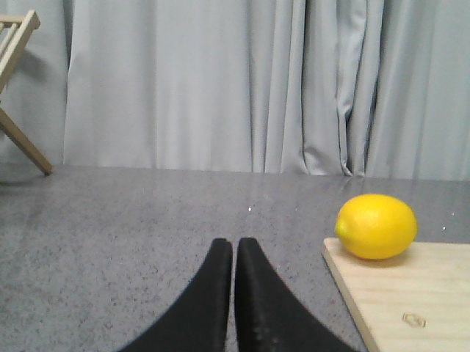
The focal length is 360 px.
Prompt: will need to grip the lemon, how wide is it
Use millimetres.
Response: 80 mm

